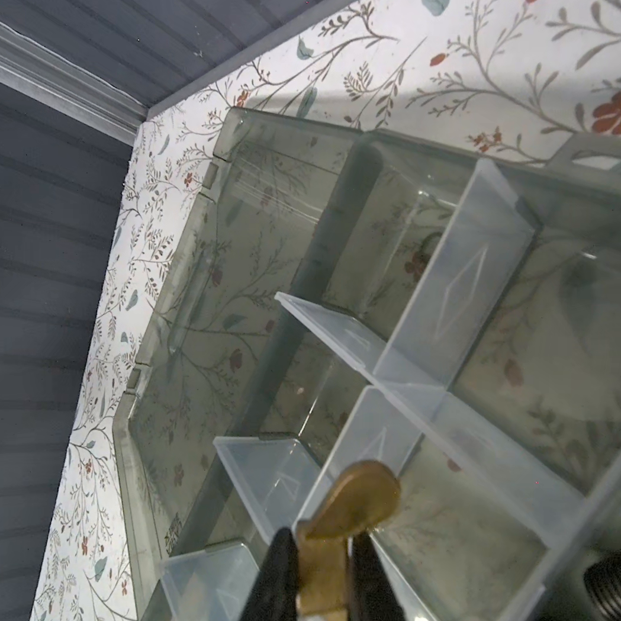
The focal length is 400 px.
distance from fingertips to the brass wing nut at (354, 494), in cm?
1.9cm
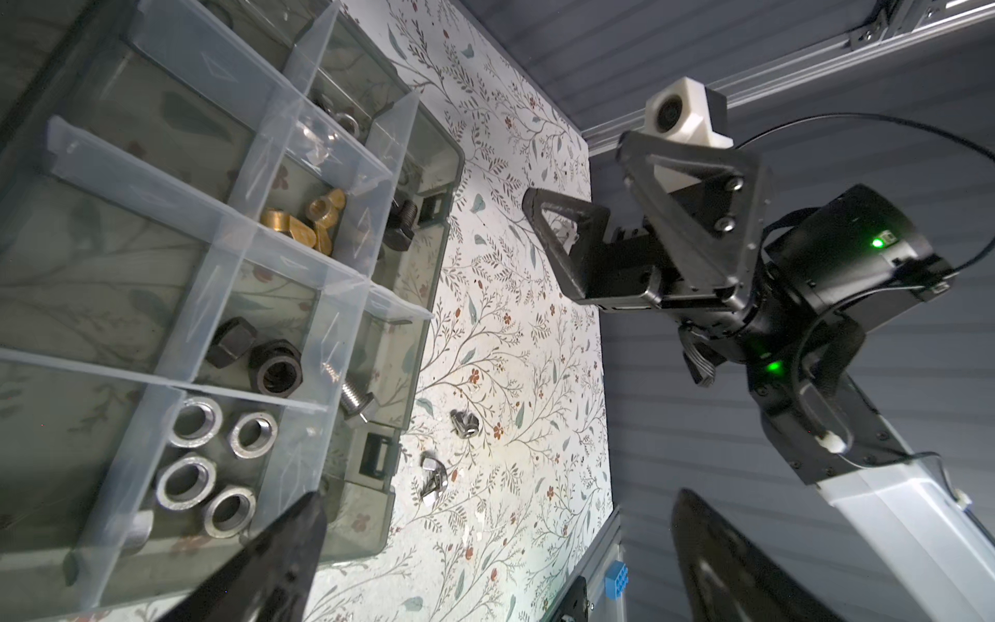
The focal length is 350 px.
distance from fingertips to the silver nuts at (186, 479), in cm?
18.2cm
